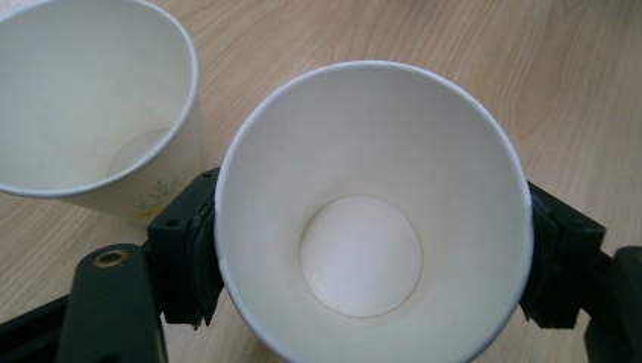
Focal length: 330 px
(1) Which one is farther, camera-wise: the spot at x=514, y=328 or the spot at x=529, y=26?
Solution: The spot at x=529, y=26 is the farther one.
(2) camera-to-spot at x=598, y=59 minus camera-to-spot at x=473, y=241?
Solution: The gap is 0.148 m.
(3) what's the gap in depth from the spot at x=359, y=79 to the spot at x=621, y=40
Solution: I'd say 0.157 m.
(4) Work out how far the spot at x=567, y=315 is from the camera's viewpoint.
Solution: Around 0.071 m.
(5) Using depth, how far is the spot at x=567, y=315 from the spot at x=598, y=59?
Solution: Just about 0.247 m.
